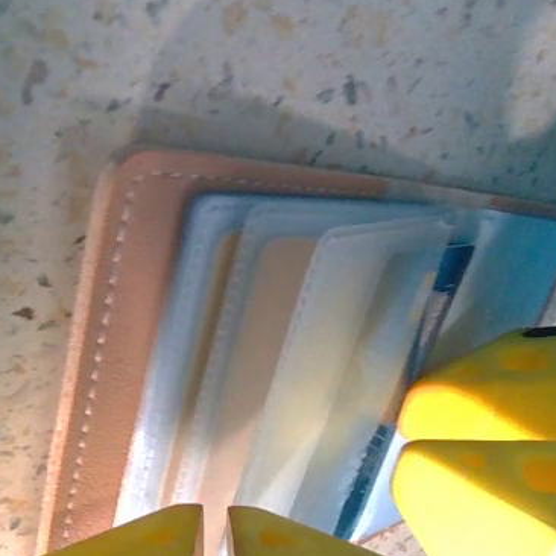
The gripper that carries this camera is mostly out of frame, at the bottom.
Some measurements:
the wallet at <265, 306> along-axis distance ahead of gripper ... 2 cm
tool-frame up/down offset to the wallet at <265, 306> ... 3 cm up
